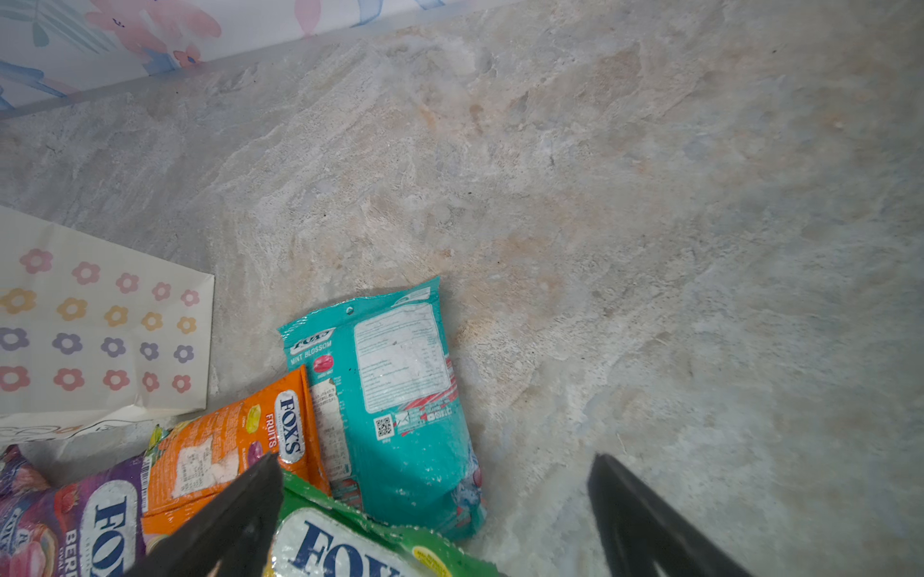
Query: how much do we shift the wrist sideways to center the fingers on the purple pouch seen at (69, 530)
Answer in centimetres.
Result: left: 27.7cm
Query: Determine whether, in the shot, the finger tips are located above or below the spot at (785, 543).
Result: above
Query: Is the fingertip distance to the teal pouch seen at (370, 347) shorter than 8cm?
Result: no
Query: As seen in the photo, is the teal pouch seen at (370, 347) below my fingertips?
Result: no
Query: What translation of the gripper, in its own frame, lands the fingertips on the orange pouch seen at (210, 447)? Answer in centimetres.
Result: left: 15.9cm, down: 10.2cm and forward: 8.9cm
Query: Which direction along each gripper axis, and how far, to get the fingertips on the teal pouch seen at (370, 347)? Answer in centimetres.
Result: left: 5.1cm, down: 4.7cm and forward: 12.2cm
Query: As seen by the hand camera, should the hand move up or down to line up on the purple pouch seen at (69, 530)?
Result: down
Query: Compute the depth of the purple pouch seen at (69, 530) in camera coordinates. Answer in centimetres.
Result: 23.9cm
